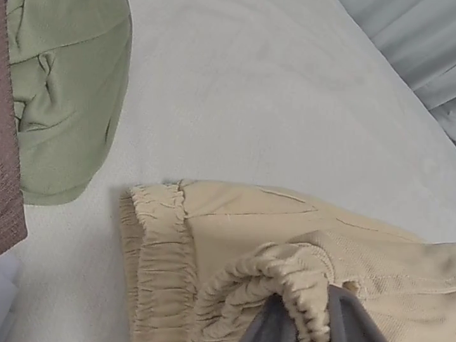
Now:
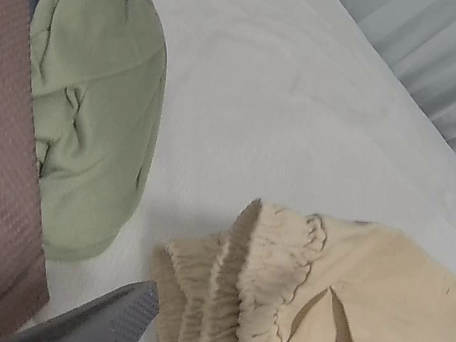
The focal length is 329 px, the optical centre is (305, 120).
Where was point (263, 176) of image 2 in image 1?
[229, 136]
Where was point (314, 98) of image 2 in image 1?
[283, 66]
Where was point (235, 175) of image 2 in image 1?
[199, 134]
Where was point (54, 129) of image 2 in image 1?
[29, 90]
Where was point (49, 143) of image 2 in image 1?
[25, 102]
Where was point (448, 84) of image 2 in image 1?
[429, 54]
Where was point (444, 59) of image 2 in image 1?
[424, 29]
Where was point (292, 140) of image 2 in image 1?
[258, 104]
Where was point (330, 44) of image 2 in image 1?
[304, 15]
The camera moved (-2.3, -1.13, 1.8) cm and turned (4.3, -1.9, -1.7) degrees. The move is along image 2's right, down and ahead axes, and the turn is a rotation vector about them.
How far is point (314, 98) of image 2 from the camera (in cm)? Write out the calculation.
In image 1: (283, 66)
Lens distortion: small
Without the rotation = (283, 66) rotated by (-4.3, 1.9, 1.7) degrees = (295, 91)
Disparity in x = 295 - 314 = -19 px
Pixels from centre = 295 - 305 = -10 px
Depth = (focal length * move right - pixels from centre * move ahead) / disparity = (329 * (-2.3) - (-10) * 1.8) / (-19) = (-756.7 - (-18)) / (-19) = -738.7 / (-19) = 38.9 cm
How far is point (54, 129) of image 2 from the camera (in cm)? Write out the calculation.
In image 1: (29, 90)
Lens distortion: too large to triangulate
Depth by eye: about 10.3 cm
